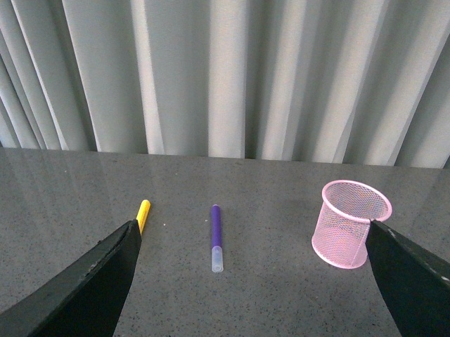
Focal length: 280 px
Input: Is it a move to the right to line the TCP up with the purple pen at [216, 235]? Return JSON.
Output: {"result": false}
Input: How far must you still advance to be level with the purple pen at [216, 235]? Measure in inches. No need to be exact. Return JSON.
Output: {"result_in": 10}
